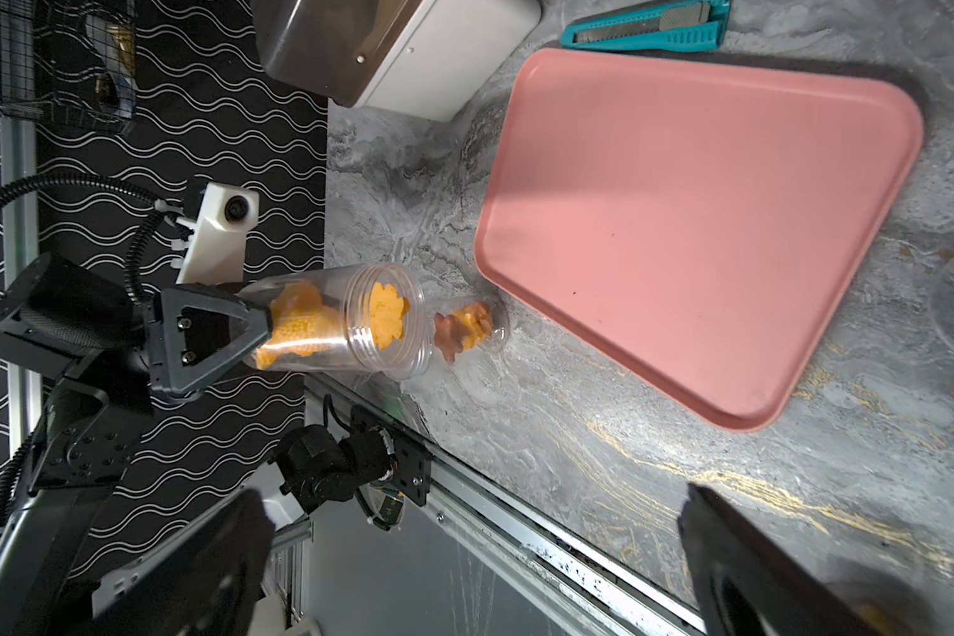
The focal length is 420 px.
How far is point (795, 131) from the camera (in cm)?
27.2
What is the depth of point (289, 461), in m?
0.525
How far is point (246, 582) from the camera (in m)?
0.087
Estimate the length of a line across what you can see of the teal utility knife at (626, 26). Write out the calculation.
Real span ~ 13.6 cm
Edges: (563, 32), (726, 18)
Span in the image = sqrt((726 - 563)**2 + (32 - 18)**2) = 164 px
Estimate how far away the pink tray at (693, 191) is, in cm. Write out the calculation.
Real span ~ 31.3 cm
Edges: (511, 99), (850, 279)
Span in the image = sqrt((850 - 511)**2 + (279 - 99)**2) = 384 px
Distance = focal length * real span / span in the image = 420 * 31.3 / 384 = 34.2 cm
